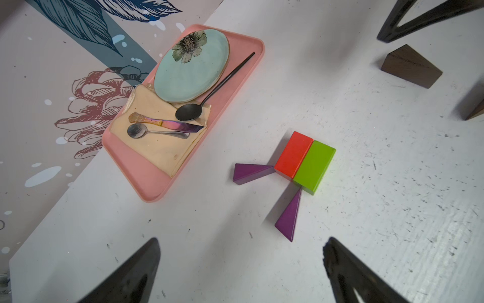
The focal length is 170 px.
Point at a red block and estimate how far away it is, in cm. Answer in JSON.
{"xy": [290, 161], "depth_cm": 23.3}
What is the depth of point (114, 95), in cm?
42.8
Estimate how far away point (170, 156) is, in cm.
31.7
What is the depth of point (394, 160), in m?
0.219
